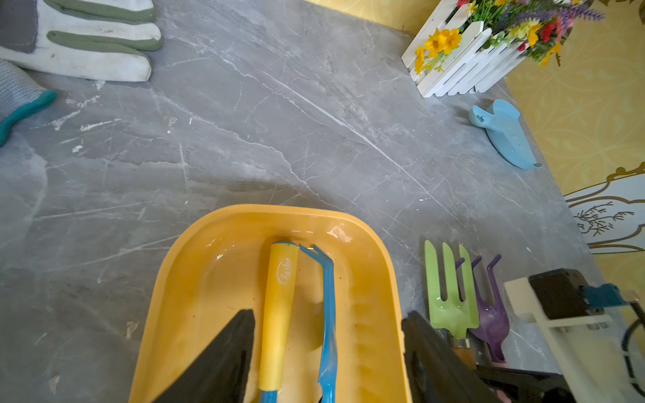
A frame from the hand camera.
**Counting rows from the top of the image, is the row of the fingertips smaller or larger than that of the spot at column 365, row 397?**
Smaller.

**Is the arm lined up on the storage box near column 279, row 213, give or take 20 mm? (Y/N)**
N.

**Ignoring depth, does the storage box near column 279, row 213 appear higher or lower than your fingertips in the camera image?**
Higher.

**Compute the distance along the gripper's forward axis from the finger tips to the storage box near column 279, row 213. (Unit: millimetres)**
About 82 mm.

